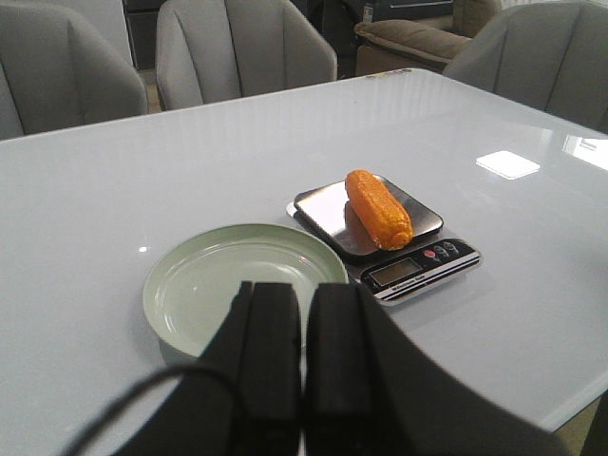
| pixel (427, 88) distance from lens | 105.9 cm |
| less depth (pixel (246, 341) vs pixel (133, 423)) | Pixel (246, 341) |
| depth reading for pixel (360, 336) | 9.3 cm |
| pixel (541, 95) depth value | 112.1 cm |
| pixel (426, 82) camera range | 109.9 cm |
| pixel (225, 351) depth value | 8.5 cm |
